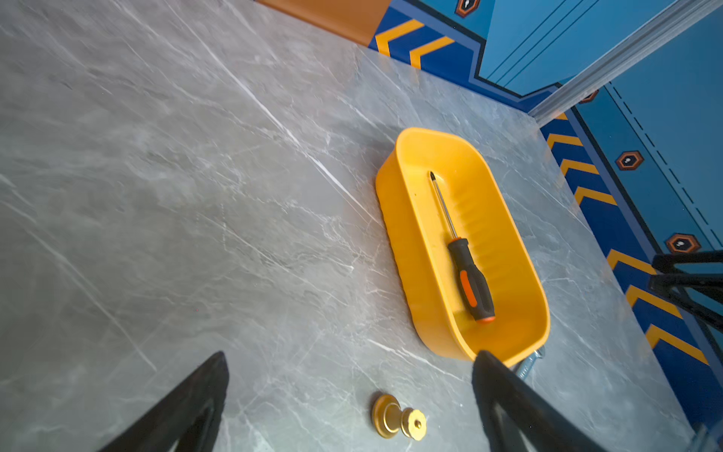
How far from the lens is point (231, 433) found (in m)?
0.17

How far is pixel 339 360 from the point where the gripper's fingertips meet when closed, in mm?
145

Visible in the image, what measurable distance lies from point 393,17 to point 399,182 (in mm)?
341

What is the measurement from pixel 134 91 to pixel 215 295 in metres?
0.19

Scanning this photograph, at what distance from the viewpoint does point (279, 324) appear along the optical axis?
212mm

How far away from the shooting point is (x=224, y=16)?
310 mm

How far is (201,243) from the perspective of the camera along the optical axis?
0.679 ft

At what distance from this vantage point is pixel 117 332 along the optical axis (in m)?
0.17

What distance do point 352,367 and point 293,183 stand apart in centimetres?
17.7

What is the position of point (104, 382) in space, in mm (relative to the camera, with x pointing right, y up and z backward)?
(-152, -91, -154)

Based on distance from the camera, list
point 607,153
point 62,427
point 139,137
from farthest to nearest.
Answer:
point 607,153 → point 139,137 → point 62,427

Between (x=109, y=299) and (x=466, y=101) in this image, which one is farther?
(x=466, y=101)

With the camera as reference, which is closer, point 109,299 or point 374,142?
point 109,299

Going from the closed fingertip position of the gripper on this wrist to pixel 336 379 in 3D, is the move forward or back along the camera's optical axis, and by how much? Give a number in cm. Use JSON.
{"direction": "forward", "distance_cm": 12.3}

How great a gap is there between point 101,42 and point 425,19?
1.509 feet

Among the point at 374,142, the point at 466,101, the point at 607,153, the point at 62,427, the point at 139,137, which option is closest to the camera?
the point at 62,427

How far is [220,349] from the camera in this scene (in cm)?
18.7

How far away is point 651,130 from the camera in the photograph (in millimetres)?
575

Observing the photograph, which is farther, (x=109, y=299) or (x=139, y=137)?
(x=139, y=137)

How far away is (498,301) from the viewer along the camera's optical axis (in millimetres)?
331

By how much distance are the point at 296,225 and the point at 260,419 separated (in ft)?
0.49

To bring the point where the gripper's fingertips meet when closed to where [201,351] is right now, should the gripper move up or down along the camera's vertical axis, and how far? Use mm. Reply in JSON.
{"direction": "down", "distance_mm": 36}

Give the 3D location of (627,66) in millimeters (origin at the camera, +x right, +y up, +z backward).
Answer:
(649, 344, -600)

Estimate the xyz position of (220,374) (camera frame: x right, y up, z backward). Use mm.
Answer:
(-46, -49, -87)

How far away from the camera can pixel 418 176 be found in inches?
14.38

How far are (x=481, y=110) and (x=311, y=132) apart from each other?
0.44 metres

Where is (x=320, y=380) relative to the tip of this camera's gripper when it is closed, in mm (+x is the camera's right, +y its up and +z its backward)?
(-28, -72, -117)
